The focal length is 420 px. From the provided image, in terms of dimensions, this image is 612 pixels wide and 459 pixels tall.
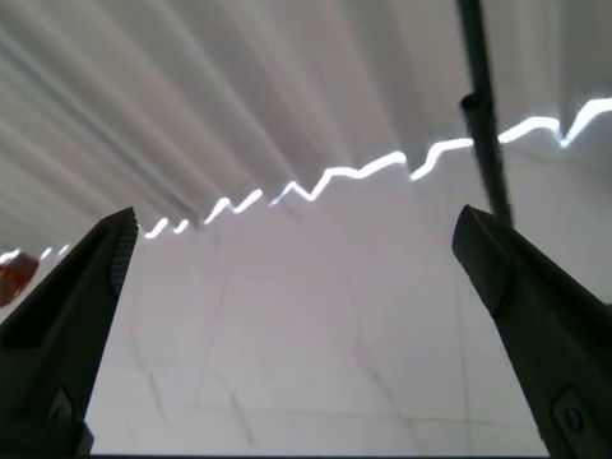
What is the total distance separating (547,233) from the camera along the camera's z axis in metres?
1.121

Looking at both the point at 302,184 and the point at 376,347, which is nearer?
the point at 376,347

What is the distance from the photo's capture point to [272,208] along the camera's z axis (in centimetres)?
164.6

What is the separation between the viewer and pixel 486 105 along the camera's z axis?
39.3 centimetres

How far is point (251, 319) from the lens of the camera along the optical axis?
4.612ft

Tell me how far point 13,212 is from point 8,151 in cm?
50.4

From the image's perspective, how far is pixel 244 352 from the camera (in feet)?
4.425

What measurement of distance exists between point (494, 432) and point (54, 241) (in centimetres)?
209.9

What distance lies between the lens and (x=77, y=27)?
41.62 inches

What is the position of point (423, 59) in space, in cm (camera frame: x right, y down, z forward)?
(31.6, -46.0, 114.9)

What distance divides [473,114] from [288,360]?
1.020 metres

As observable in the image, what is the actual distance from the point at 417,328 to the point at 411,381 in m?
0.142

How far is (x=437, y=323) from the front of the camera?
3.676 ft

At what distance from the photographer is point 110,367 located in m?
1.550

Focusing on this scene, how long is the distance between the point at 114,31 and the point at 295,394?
1132 millimetres

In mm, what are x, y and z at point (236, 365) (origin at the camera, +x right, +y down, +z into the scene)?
(-227, 445, 1336)

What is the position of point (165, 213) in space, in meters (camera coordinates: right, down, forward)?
(-0.615, -0.070, 1.763)

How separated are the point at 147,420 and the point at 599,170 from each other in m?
1.545

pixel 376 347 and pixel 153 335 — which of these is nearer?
pixel 376 347

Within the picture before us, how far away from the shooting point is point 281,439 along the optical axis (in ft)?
3.716

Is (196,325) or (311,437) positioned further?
(196,325)
